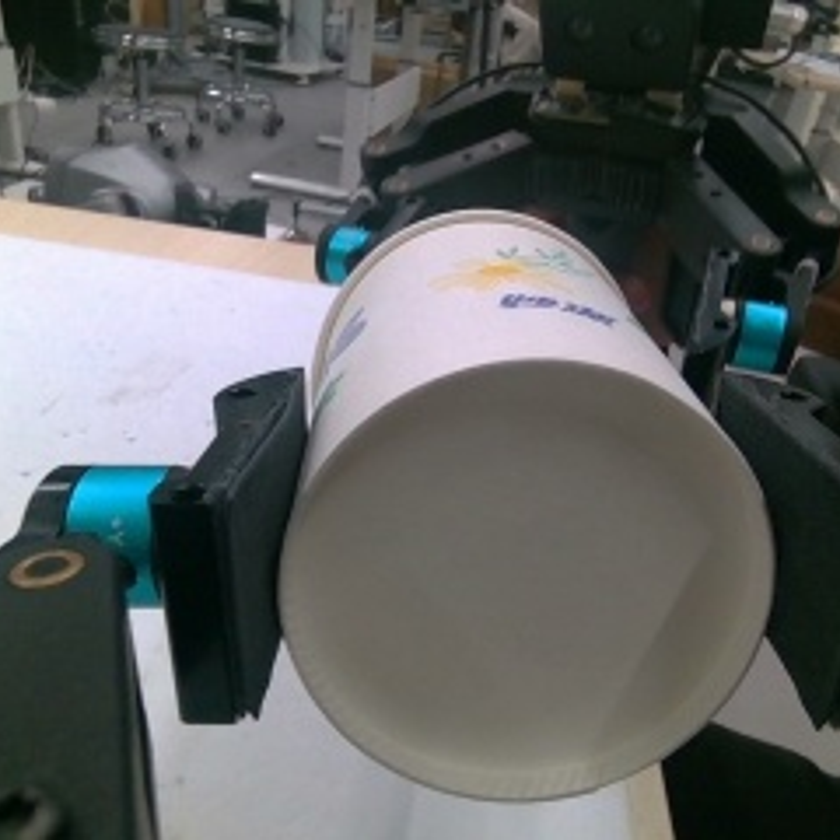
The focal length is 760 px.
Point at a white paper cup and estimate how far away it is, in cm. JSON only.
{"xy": [526, 558], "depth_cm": 7.8}
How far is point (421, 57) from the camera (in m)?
3.294
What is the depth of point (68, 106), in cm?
343.3
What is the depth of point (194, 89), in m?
3.797
